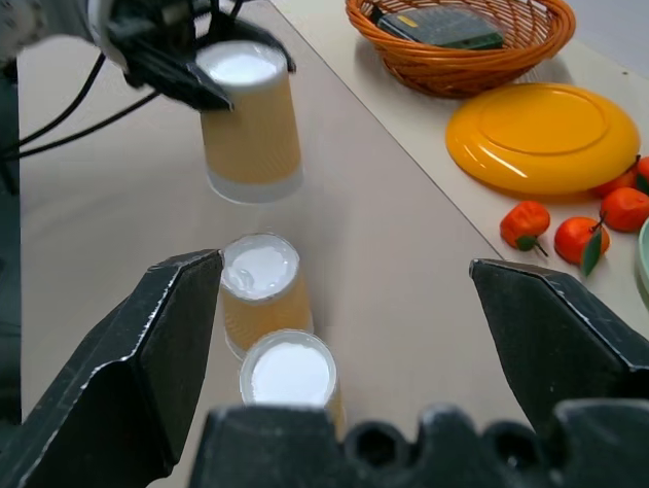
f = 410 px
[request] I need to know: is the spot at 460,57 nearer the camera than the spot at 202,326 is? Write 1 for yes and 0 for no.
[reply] 0
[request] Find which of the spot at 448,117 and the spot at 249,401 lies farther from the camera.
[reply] the spot at 448,117
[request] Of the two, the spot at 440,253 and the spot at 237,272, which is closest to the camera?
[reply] the spot at 237,272
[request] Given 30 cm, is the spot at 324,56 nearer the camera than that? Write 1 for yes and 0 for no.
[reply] 0
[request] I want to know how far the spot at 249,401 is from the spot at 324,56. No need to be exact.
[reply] 55 cm
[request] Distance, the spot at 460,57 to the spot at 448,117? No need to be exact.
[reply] 8 cm
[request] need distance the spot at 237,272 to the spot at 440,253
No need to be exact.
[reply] 20 cm
